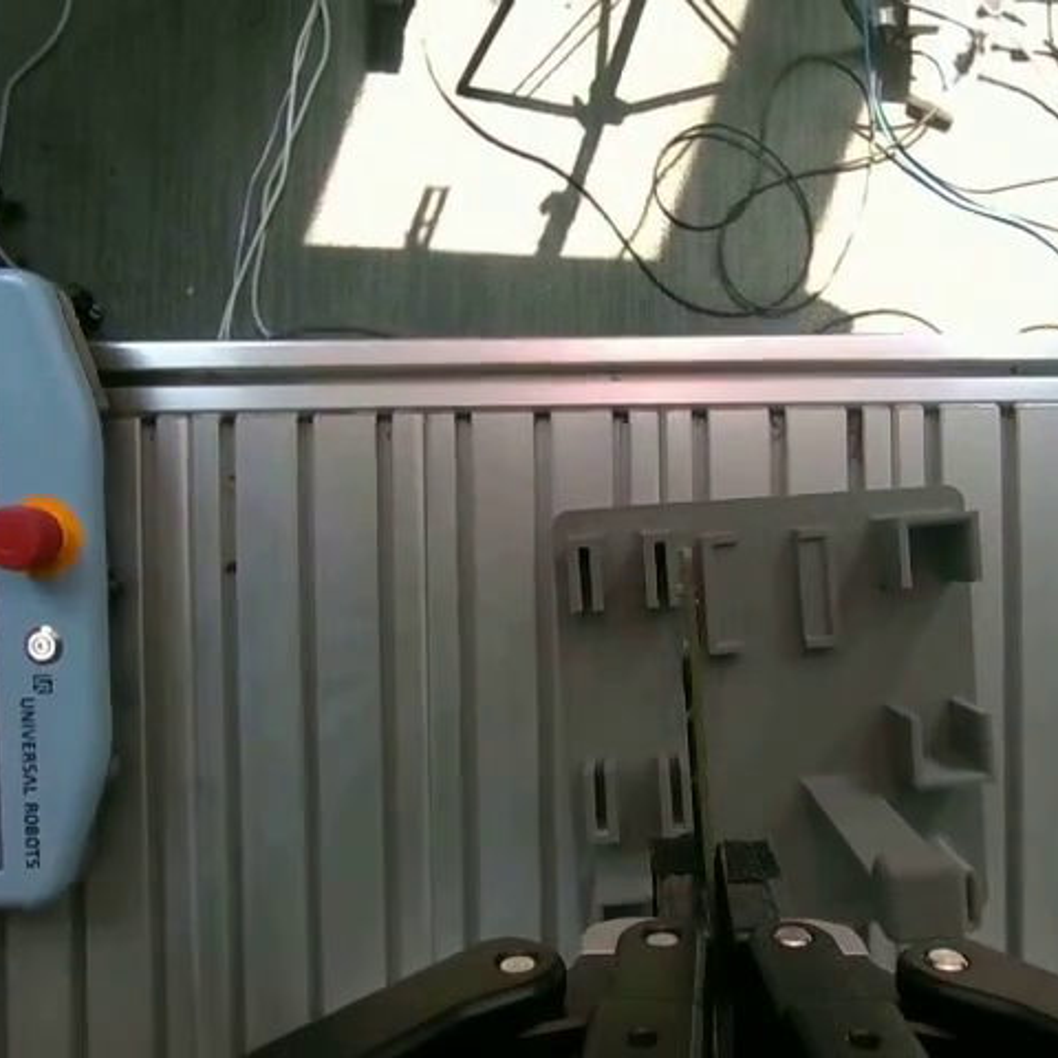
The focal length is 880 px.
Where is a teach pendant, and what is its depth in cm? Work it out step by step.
Location: (7, 640)
Endpoints: (31, 274), (31, 907)
Size in the image = 907 - 274 = 633 px
Actual size ≈ 29.2 cm
Distance from the camera = focal length × actual size / size in the image = 880 × 29.2 / 633 = 40.6 cm
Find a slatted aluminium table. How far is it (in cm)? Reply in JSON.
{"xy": [351, 730], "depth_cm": 43.8}
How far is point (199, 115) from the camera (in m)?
1.268
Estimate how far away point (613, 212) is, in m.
1.276
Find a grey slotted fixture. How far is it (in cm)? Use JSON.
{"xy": [834, 640], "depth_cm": 42.5}
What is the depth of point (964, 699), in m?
0.437
